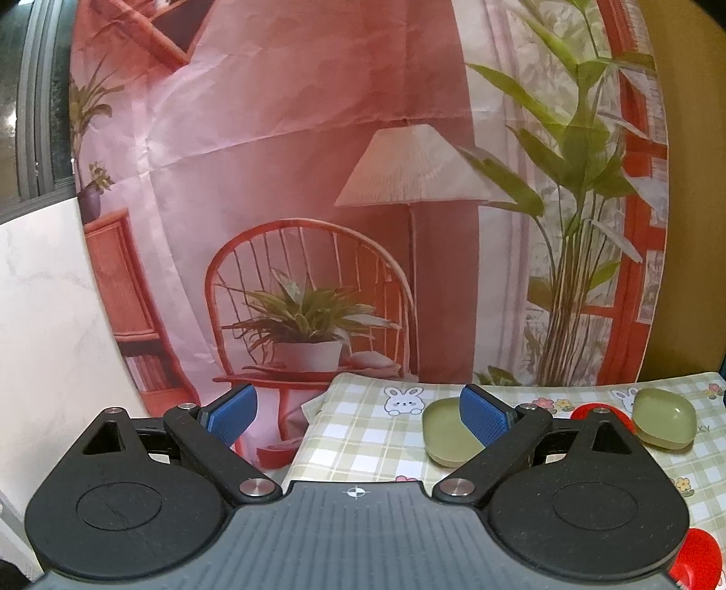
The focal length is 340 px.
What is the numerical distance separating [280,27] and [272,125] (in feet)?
0.581

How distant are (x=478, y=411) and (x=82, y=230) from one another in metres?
0.885

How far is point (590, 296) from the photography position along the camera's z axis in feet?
1.678

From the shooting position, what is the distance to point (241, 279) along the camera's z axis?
23.93 inches

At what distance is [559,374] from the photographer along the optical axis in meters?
0.599

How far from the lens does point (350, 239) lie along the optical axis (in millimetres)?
548

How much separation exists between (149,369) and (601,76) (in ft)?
3.688

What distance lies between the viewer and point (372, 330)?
0.640 metres

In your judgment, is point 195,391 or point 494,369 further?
point 195,391

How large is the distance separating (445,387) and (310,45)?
64.8 centimetres

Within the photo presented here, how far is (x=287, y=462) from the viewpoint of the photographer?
0.722 metres

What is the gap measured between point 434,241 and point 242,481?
0.510 m

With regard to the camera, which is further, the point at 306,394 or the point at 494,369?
the point at 306,394

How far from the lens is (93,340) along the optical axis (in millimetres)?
722

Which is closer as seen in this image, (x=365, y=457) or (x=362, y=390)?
(x=365, y=457)

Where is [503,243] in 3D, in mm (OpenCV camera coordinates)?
(239, -103, 510)

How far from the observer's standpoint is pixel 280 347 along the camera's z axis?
0.684m

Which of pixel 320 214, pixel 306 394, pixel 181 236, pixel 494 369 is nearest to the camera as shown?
pixel 320 214

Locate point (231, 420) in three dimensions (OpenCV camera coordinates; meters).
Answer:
(-0.045, 0.041, 0.113)

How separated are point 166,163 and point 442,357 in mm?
648

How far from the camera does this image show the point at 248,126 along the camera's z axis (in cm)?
47.7

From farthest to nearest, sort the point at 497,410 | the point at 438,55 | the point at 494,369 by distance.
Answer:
the point at 494,369, the point at 438,55, the point at 497,410

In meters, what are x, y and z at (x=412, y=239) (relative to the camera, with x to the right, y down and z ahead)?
(0.089, -0.108, 0.533)
